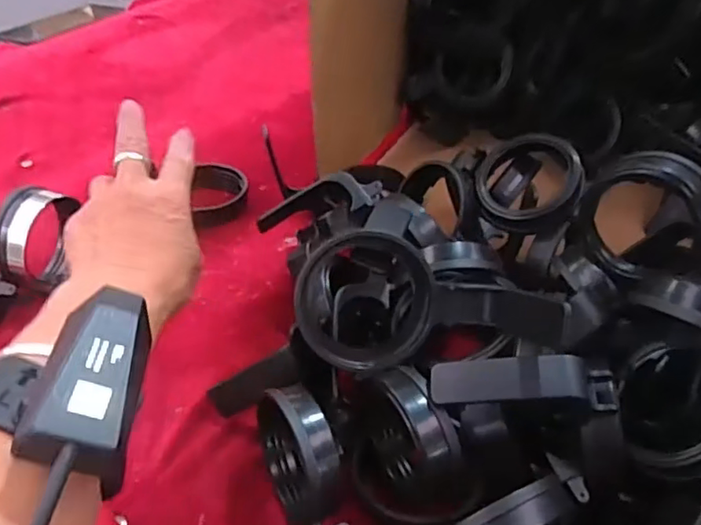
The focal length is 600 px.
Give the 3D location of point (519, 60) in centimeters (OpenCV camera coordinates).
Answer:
(15.2, -17.8, 56.1)

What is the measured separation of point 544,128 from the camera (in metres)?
0.591

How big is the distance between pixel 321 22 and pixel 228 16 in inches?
19.93

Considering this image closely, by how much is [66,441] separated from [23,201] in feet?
0.902

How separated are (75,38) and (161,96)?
196 mm

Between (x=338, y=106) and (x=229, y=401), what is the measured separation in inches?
10.55

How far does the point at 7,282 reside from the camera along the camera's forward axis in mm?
410

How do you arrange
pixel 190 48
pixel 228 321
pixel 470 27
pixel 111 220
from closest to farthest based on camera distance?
pixel 111 220, pixel 228 321, pixel 470 27, pixel 190 48

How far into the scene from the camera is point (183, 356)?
401 millimetres

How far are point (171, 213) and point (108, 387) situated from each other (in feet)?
0.530

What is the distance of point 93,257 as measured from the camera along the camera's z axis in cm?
32.8

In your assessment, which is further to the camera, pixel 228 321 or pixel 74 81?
pixel 74 81

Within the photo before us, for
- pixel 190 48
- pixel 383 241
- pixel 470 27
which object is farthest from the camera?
pixel 190 48

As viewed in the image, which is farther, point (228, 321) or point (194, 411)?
point (228, 321)

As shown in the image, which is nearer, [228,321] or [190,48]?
[228,321]

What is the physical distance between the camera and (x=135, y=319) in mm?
230

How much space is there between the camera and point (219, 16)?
0.908 metres

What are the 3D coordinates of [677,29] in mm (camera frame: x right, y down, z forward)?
(262, -184, 500)

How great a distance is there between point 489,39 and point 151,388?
1.378 feet

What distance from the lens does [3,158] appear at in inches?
23.20

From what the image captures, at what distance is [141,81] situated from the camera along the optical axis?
0.735 metres

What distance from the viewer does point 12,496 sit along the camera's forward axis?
0.195m

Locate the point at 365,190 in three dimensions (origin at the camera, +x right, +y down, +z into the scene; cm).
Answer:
(1.0, -4.7, 41.5)
